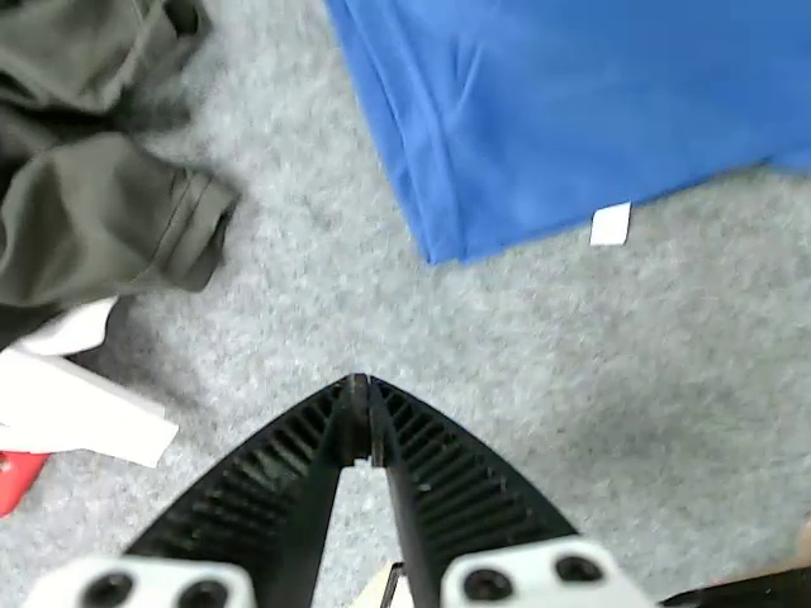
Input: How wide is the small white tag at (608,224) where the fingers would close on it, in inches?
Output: I'd say 0.6 inches.
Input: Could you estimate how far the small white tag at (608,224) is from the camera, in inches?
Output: 9.3 inches from the camera.
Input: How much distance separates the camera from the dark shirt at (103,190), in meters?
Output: About 0.209 meters.
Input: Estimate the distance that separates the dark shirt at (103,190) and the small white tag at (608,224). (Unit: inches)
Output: 7.7 inches
